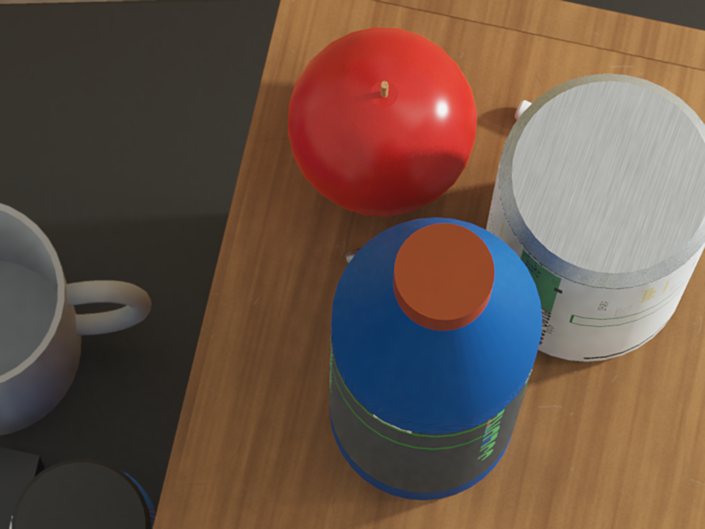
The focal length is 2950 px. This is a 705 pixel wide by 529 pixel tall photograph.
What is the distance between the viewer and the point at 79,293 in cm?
133.9

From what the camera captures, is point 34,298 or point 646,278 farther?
point 34,298

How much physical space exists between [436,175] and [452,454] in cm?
11.1

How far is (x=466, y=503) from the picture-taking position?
1.051 meters

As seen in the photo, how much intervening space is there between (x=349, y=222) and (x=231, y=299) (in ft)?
0.170

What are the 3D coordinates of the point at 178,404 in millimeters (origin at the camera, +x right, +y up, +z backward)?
(-83, -67, -1413)

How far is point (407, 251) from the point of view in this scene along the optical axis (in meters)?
0.881

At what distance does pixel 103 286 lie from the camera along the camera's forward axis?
1.340 metres

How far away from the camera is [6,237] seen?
1.382 meters

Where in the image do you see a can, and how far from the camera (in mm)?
[604,210], 965 mm

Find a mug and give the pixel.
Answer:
(34, 316)

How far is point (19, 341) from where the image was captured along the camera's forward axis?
1416 millimetres

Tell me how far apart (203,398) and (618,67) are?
0.650 feet

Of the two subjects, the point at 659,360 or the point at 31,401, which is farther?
the point at 31,401

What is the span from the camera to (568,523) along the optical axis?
3.442ft

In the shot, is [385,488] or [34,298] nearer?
[385,488]

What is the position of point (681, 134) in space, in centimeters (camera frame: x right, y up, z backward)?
(10.9, 4.3, -97.3)

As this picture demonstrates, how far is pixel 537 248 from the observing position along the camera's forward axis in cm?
96.3

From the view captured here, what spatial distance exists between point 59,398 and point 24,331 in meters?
0.038
